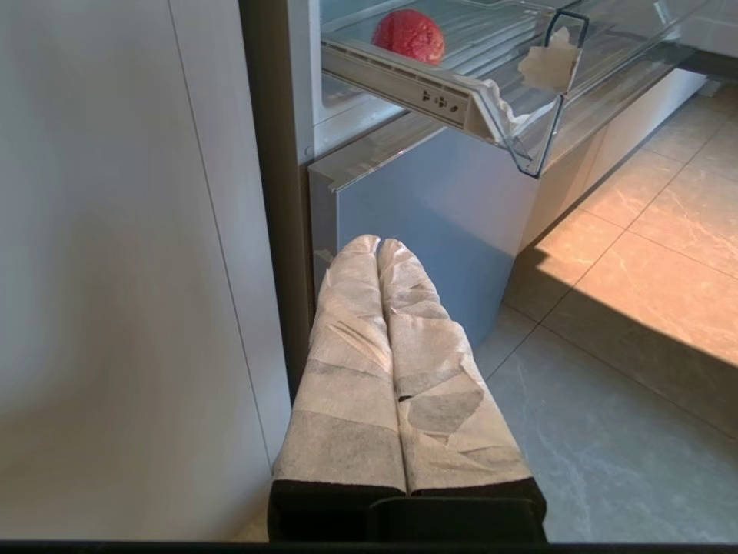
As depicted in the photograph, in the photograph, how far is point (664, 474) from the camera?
1.132 meters

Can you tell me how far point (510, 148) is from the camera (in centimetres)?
47.0

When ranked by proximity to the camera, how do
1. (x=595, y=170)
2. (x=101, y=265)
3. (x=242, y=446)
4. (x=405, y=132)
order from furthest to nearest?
(x=595, y=170)
(x=242, y=446)
(x=405, y=132)
(x=101, y=265)

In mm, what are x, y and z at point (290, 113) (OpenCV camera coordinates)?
(-82, -168, 514)

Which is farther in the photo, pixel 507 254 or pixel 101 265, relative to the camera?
pixel 507 254

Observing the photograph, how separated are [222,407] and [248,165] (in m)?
0.371

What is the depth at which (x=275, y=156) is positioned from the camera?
0.560m

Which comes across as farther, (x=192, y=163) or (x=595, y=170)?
(x=595, y=170)

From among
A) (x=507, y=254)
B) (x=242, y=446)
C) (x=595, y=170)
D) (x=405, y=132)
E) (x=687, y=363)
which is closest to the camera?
(x=405, y=132)

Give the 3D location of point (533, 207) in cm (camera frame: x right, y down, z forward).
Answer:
(41.9, -17.9, 132.6)

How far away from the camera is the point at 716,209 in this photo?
5.959 ft

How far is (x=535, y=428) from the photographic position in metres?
1.193

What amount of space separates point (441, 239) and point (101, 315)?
1.667 feet

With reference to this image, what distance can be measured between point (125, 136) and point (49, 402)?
0.897 feet

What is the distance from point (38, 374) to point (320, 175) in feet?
1.111

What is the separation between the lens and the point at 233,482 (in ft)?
2.795

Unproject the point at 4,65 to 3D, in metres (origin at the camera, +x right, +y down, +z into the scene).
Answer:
(-0.238, -0.138, 0.310)

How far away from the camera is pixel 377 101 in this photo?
60.5 centimetres

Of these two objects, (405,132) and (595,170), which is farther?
(595,170)

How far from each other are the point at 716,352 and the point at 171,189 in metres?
1.450

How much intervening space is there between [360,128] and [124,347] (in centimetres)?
36.4

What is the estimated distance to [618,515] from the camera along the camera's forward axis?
1.065 metres

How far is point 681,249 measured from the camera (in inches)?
65.33
